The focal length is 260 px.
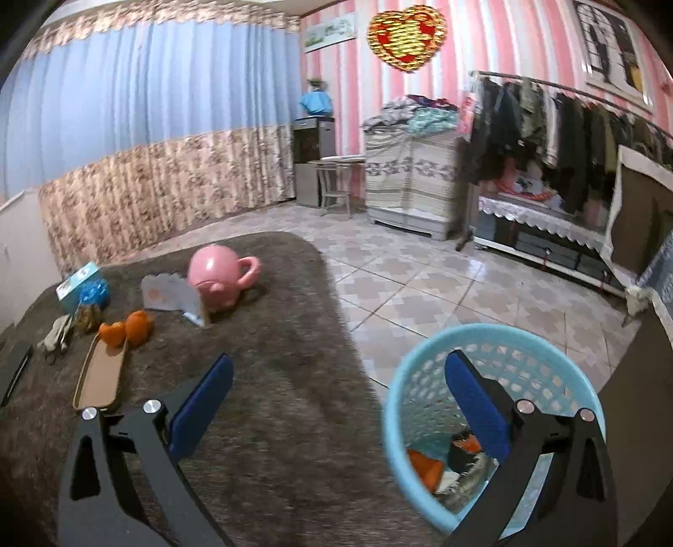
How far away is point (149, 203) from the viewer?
188.1cm

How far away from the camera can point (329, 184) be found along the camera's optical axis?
2660mm

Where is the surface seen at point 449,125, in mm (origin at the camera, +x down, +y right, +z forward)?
(-1047, 767, 1466)

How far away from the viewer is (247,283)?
0.31m

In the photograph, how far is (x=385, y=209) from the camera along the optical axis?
208.2 centimetres

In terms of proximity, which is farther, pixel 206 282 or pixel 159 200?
pixel 159 200

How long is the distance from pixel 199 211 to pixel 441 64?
2754mm

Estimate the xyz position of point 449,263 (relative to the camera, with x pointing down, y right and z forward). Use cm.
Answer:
(-7.9, 71.2, 155.7)

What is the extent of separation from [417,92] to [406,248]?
1515 millimetres

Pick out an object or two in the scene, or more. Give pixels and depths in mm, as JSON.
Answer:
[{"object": "light blue trash basket", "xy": [425, 370], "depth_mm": 261}, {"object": "orange wrapper", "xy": [425, 463], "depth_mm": 285}]

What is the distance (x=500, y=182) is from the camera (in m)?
1.72

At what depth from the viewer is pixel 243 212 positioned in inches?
107.97

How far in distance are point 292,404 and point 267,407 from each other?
0.02 meters

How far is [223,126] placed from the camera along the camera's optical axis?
84.44 inches

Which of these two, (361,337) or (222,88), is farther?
(222,88)

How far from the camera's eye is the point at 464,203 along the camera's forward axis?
1872 mm

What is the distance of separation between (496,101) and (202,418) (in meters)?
1.92

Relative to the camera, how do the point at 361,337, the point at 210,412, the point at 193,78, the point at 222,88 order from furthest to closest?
the point at 222,88
the point at 193,78
the point at 361,337
the point at 210,412
